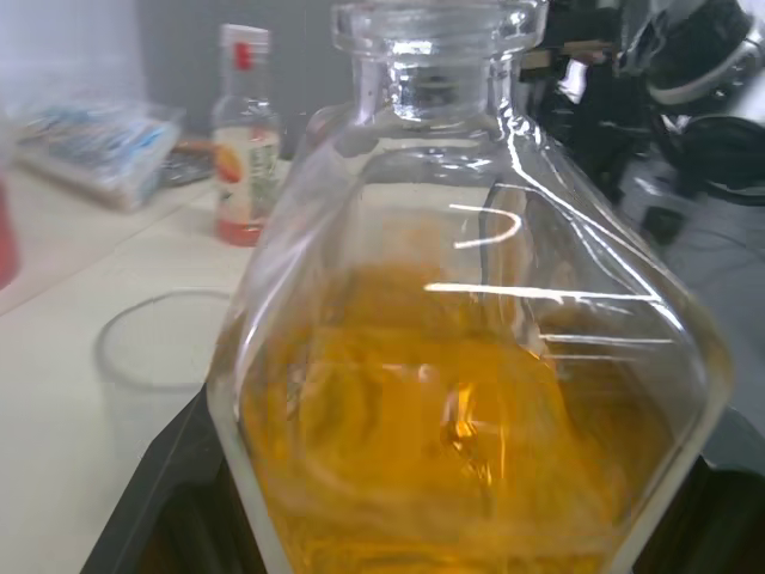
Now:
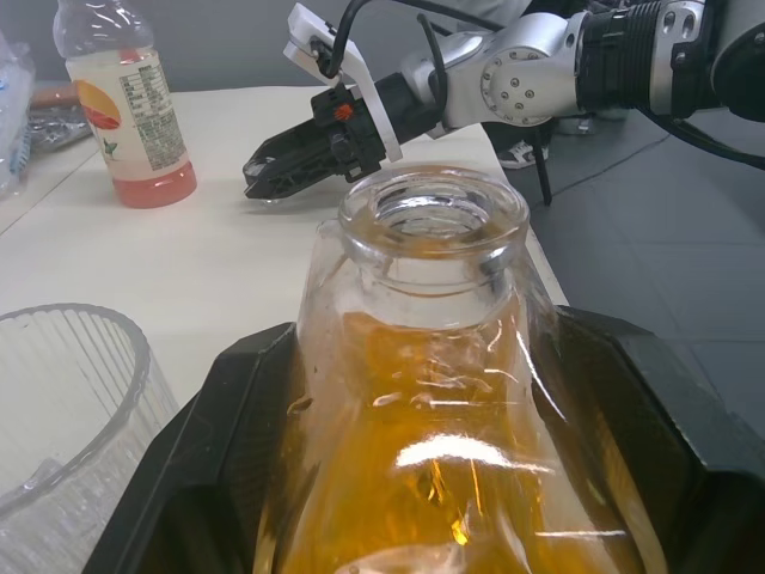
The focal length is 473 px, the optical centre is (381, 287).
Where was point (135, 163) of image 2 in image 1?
[239, 210]
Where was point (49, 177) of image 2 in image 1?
[166, 205]
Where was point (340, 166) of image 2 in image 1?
hidden
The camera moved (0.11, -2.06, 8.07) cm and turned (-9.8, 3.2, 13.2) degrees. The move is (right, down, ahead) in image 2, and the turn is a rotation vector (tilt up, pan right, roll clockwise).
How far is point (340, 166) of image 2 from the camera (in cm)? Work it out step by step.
Same point in image 1: hidden, so can't triangulate
Estimated depth: about 33.9 cm
